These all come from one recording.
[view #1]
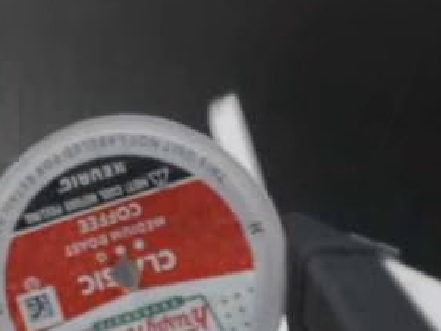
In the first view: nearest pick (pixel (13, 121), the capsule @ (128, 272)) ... The capsule @ (128, 272).
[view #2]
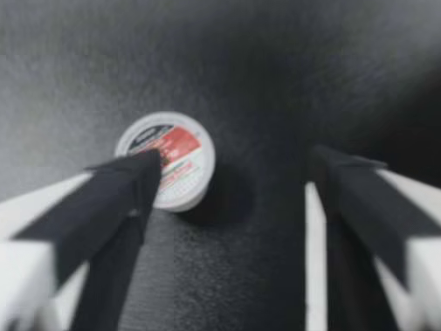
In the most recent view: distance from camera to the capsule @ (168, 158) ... 0.285 m.
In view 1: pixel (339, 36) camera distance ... 0.322 m.
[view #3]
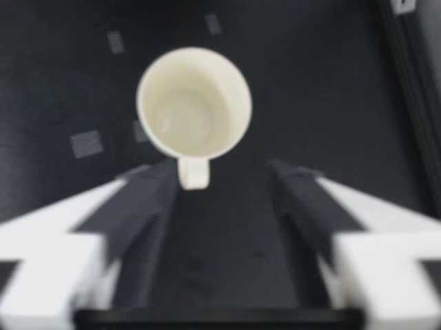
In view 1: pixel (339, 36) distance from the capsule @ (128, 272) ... 0.215 m.
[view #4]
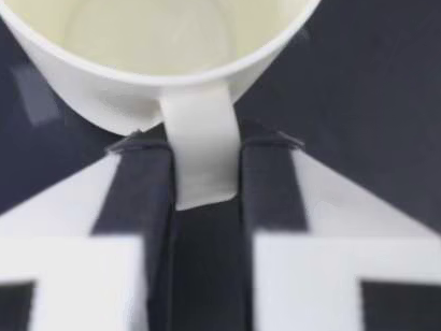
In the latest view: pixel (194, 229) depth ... 0.217 m.
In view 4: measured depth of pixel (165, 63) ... 0.195 m.
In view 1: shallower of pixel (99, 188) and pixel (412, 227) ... Pixel (99, 188).
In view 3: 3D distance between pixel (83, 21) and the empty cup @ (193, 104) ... 0.118 m.
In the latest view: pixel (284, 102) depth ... 0.226 m.
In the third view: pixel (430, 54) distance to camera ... 0.435 m.
